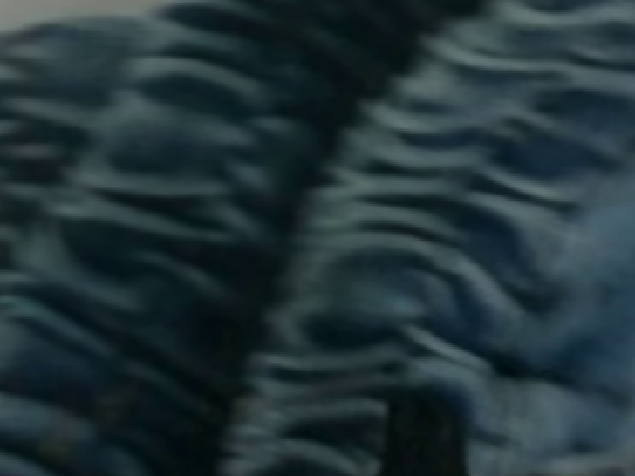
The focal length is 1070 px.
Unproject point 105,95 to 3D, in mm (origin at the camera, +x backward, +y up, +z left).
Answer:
(-139, 19, 27)

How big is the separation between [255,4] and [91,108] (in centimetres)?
2.6

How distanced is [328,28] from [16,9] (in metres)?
0.05

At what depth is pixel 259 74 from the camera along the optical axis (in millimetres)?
140

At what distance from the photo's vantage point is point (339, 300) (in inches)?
5.16

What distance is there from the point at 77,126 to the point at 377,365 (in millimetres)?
49

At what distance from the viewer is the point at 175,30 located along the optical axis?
0.454 ft

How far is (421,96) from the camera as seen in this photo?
13.9cm

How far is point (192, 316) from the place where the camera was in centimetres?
13.3

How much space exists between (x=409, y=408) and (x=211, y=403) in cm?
2.6

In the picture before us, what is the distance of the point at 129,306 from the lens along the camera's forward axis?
0.13 metres

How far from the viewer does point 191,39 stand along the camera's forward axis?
13.8cm

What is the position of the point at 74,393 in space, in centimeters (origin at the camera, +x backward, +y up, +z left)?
(-12.8, -1.9, 2.9)

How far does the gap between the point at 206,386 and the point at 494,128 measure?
0.164 ft

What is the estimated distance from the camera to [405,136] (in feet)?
0.45

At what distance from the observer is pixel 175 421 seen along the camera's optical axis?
0.13 metres

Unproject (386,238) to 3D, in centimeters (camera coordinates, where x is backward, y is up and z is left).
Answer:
(-13.4, 0.0, -0.9)
